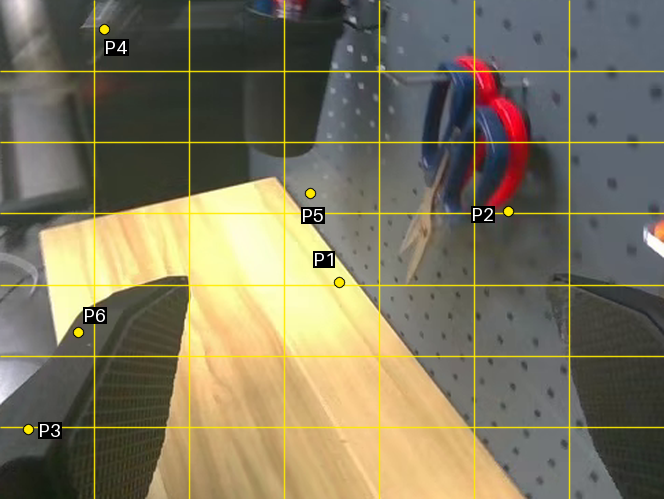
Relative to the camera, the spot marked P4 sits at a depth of 226 mm.
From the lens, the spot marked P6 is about 74 mm away.
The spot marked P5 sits 615 mm from the camera.
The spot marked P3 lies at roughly 59 mm from the camera.
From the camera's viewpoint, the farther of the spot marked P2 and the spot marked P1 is the spot marked P1.
